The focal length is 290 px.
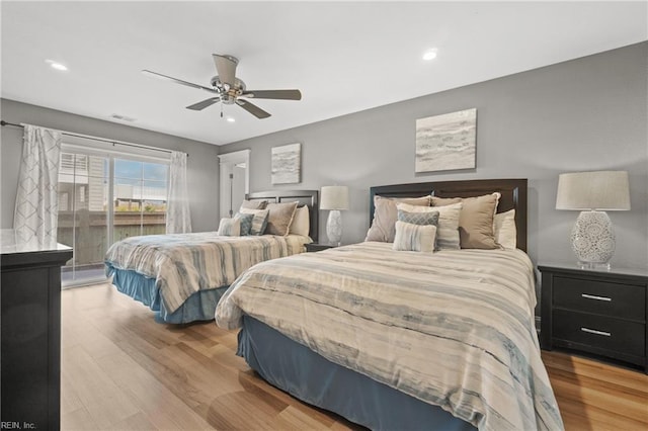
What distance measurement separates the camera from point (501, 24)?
2.09 meters

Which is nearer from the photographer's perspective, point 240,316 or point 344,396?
point 344,396

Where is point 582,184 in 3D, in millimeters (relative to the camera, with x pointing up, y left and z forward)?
(235, -1967, 2170)

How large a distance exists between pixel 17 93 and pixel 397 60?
4.35 m

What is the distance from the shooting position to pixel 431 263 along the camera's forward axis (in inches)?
72.4

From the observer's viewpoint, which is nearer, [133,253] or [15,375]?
[15,375]

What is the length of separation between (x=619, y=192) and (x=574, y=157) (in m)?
0.59

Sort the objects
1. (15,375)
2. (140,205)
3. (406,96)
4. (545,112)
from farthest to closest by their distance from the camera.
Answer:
(140,205), (406,96), (545,112), (15,375)

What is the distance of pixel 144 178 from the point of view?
4.88 meters

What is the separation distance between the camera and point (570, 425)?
1507 millimetres

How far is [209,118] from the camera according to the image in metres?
4.26

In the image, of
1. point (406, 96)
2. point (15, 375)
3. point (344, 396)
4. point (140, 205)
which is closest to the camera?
point (15, 375)

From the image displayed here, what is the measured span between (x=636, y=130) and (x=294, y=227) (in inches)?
144

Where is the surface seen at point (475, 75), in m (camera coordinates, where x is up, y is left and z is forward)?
(1.40, -1.51, 2.84)

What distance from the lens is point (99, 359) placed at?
6.98 ft

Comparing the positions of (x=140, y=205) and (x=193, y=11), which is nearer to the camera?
(x=193, y=11)

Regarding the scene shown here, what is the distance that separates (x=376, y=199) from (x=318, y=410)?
2310 millimetres

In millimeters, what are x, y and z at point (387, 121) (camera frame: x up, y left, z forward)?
(1205, -814, 3672)

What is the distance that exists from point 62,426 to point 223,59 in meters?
2.56

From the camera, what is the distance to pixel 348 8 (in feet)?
6.37

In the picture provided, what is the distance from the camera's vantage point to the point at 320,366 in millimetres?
1586

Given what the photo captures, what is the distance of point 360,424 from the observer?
1436 mm

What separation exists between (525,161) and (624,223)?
34.8 inches
